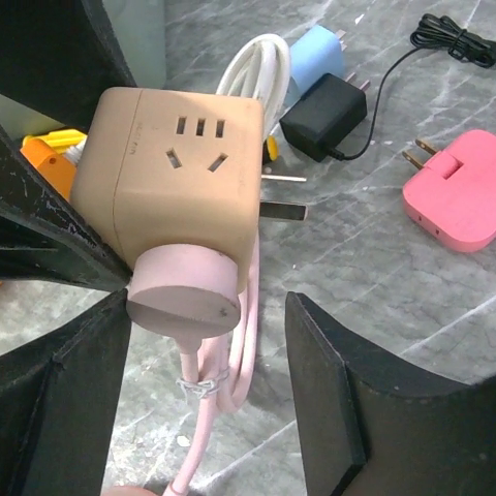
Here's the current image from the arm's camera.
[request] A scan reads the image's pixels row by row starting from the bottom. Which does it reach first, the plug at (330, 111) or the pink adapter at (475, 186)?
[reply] the pink adapter
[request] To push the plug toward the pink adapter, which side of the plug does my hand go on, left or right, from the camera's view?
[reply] left
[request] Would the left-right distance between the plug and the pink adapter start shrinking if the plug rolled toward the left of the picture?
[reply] no
